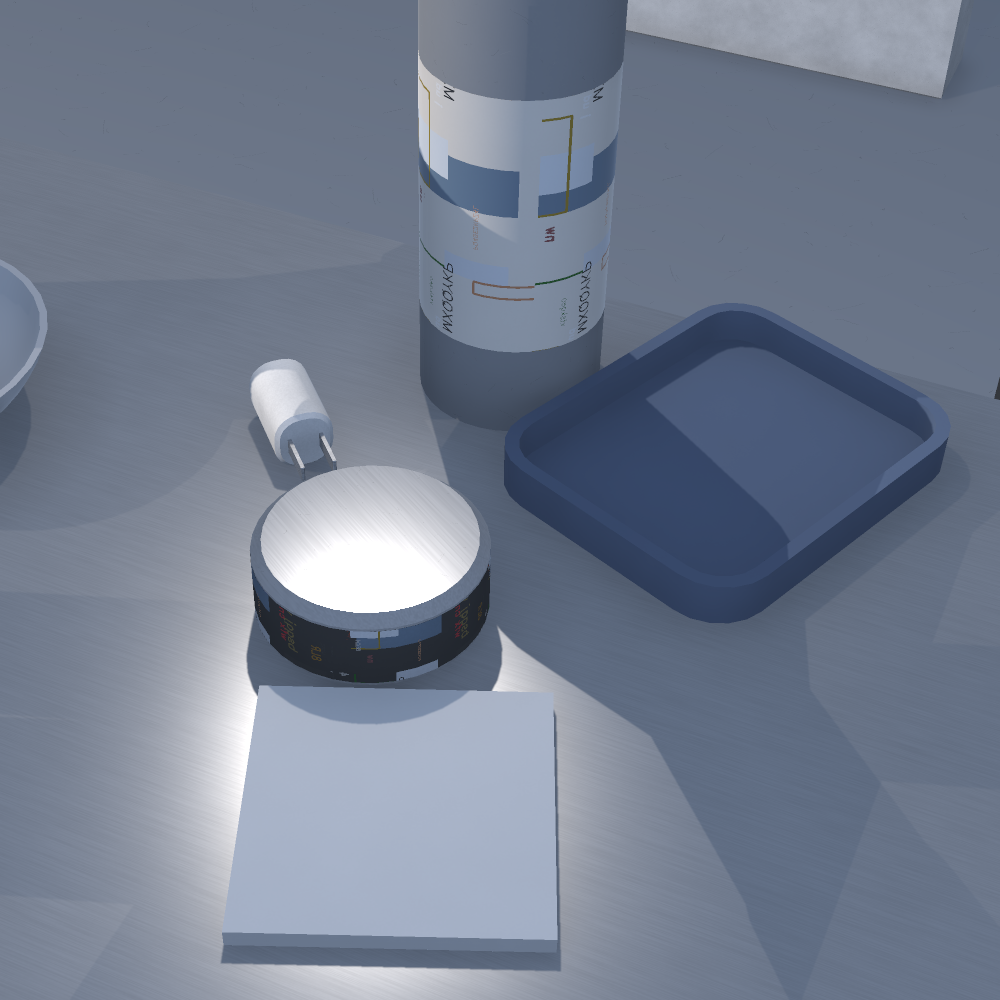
Input: Find the depth of the spot at (763,50). No need to be exact.
Output: approx. 251 cm
Input: How far would I have to move to get from the plug @ (292,414) to the spot at (673,698) in a straight line? No need to be exact.
Output: approx. 19 cm
Input: What's the z-distance of the can @ (371,574) from the camera? No need to be exact.
Output: approx. 61 cm
Input: Who's farther from the camera here, the tile @ (397,821) or the plug @ (292,414)?
Output: the plug
Input: The spot at (673,698) or the tray @ (725,459): which one is nearer the camera?
Output: the spot at (673,698)
Input: Say how far the tile @ (397,821) is from the spot at (803,578). No need to be exact.
Output: approx. 19 cm
Input: Say the depth of the spot at (929,901). No need to be exact.
Output: approx. 56 cm
